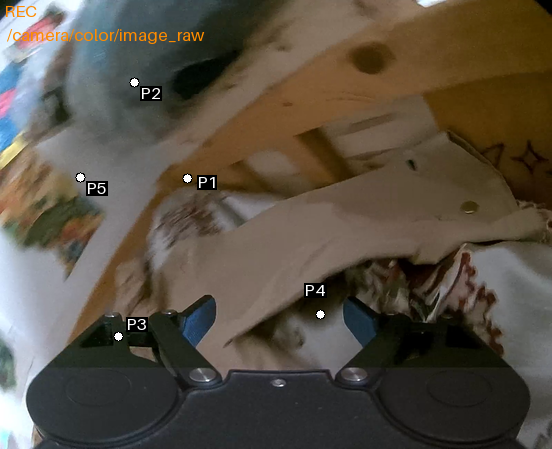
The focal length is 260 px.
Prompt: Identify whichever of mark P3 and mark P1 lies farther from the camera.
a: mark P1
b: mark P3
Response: a: mark P1

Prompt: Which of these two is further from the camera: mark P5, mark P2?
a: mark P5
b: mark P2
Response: a: mark P5

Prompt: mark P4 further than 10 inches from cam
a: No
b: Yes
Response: a: No

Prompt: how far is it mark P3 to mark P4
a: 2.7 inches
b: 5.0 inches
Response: b: 5.0 inches

